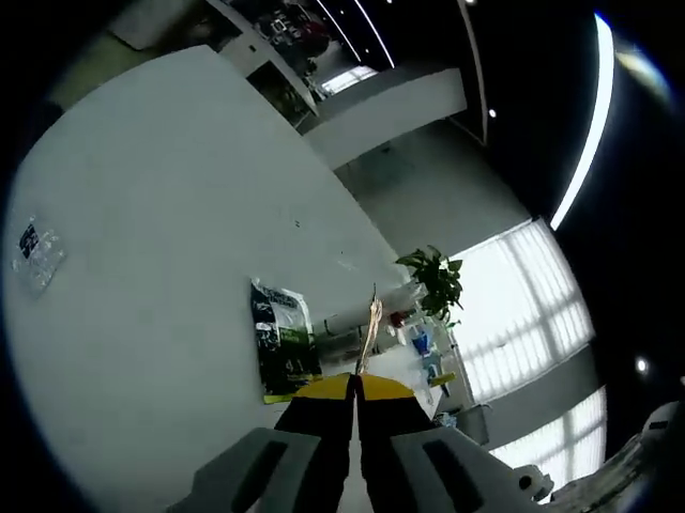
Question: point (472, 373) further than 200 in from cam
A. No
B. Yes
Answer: A

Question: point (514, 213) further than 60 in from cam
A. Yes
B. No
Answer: A

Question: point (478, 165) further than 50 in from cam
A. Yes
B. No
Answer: A

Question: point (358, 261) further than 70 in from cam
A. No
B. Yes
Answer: A

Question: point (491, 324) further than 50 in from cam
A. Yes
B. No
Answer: A

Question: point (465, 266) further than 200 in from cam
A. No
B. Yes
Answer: A

